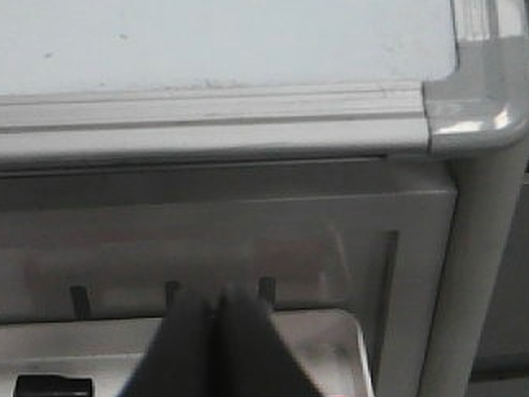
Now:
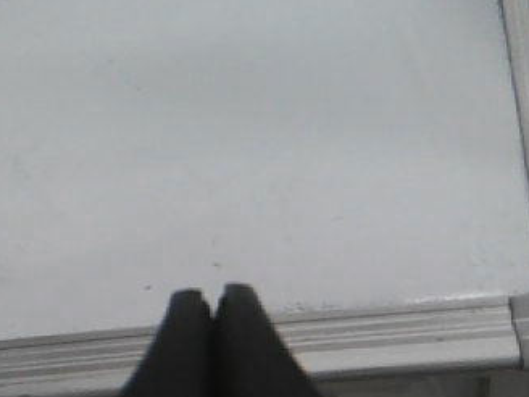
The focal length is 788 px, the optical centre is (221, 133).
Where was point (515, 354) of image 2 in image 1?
[424, 136]
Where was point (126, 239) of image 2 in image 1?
[28, 6]
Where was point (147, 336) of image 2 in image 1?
[43, 104]
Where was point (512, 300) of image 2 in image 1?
[424, 84]
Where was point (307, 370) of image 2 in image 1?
[210, 144]
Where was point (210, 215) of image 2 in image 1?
out of view
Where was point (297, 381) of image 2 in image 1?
on the gripper
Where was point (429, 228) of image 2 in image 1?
[347, 12]
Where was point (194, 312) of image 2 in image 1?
on the gripper
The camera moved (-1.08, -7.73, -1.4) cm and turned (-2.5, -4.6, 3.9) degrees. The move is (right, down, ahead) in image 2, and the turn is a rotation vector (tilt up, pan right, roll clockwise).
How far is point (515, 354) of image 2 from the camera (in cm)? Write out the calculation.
In image 1: (424, 136)
Lens distortion: small
With the camera's turn undone = (424, 136) rotated by (2.5, 4.6, -3.9) degrees = (492, 85)
Parallax in y = 85 - 354 = -269 px
Pixels from centre = 85 - 133 = -48 px
Depth = (focal length × move down - pixels from centre × move ahead) / parallax = (788 × (-7.73) - (-48) × (-1.4)) / (-269) = (-6091.24 - 67.2) / (-269) = -6158.44 / (-269) = 22.9 cm
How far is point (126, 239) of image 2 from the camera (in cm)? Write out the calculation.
In image 1: (28, 6)
Lens distortion: small
With the camera's turn undone = (28, 6) rotated by (2.5, 4.6, -3.9) degrees = (83, -16)
Parallax in y = -16 - 239 = -255 px
Pixels from centre = -16 - 133 = -149 px
Depth = (focal length × move down - pixels from centre × move ahead) / parallax = (788 × (-7.73) - (-149) × (-1.4)) / (-255) = (-6091.24 - 208.6) / (-255) = -6299.84 / (-255) = 24.7 cm
